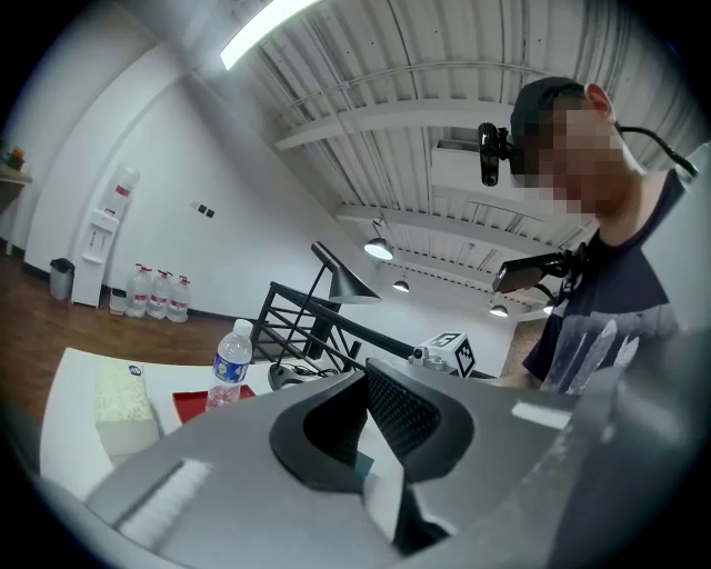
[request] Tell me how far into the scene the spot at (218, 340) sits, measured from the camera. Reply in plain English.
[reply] The distance between the lens and the spot at (218, 340) is 165 cm.
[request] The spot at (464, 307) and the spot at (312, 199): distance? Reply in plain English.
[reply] The Euclidean distance from the spot at (464, 307) to the spot at (312, 199) measures 463 cm.
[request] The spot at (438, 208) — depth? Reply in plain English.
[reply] The spot at (438, 208) has a depth from the camera of 248 cm.
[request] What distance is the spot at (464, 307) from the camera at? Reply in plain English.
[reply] In camera coordinates, the spot at (464, 307) has a depth of 423 cm.
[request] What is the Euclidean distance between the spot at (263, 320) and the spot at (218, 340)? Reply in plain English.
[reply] The distance from the spot at (263, 320) to the spot at (218, 340) is 96 cm.
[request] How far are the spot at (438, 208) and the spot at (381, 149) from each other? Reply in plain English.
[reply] The 3D distance between the spot at (438, 208) and the spot at (381, 149) comes to 129 cm.
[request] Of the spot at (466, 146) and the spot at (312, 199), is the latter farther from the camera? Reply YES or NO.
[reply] YES.
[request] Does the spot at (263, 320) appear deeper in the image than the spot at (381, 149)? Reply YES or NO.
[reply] NO.
